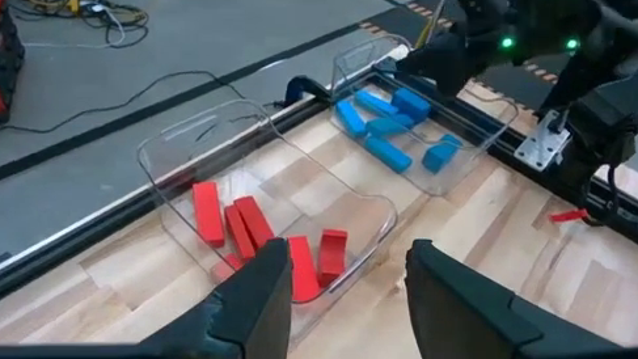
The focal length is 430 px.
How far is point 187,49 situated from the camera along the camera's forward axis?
2.322m

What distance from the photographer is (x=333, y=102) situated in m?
0.710

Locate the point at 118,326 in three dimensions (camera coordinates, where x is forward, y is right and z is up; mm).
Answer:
(416, -200, -147)

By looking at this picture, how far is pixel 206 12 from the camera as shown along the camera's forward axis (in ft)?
8.649

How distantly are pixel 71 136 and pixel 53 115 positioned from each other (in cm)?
16.9

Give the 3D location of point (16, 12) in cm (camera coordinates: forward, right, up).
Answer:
(228.7, -166.5, 91.8)

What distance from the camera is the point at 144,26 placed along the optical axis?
7.896 ft

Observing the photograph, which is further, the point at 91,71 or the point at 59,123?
the point at 91,71

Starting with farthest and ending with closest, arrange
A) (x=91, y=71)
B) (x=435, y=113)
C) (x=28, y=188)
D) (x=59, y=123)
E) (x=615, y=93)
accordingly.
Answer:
(x=91, y=71), (x=59, y=123), (x=28, y=188), (x=435, y=113), (x=615, y=93)

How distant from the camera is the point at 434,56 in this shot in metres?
0.447

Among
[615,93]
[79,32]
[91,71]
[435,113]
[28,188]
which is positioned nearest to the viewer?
[615,93]

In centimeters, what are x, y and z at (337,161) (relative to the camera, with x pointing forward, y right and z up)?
(63.4, 2.7, 2.6)

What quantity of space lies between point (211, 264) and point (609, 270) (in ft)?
1.726

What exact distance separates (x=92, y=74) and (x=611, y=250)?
2.177m

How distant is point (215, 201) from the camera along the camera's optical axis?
52.2 centimetres

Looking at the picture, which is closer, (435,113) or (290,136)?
(290,136)

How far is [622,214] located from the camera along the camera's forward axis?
0.626m

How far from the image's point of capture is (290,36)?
2590 millimetres

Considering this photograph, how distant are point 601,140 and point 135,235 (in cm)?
61.2

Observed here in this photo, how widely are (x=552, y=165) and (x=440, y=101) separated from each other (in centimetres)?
21.3

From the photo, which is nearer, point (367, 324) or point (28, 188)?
point (367, 324)

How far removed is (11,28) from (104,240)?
6.213 ft

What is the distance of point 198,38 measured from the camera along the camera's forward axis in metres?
2.415
